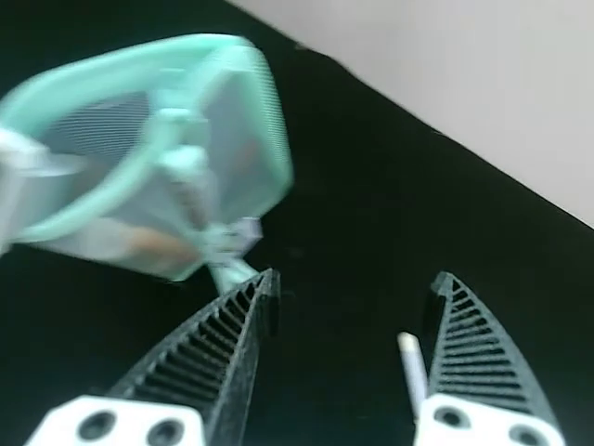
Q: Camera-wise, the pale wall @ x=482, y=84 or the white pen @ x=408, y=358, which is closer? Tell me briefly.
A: The white pen is in front.
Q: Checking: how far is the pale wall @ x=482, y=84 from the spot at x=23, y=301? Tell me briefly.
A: Just about 46.2 centimetres.
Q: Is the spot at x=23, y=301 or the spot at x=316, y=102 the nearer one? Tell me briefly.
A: It looks like the spot at x=23, y=301 is nearer.
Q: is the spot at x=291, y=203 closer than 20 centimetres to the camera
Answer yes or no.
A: No.
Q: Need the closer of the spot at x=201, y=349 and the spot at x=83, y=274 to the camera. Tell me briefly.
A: The spot at x=201, y=349 is the nearer one.
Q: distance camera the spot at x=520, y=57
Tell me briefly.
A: Somewhere near 37.4 centimetres.
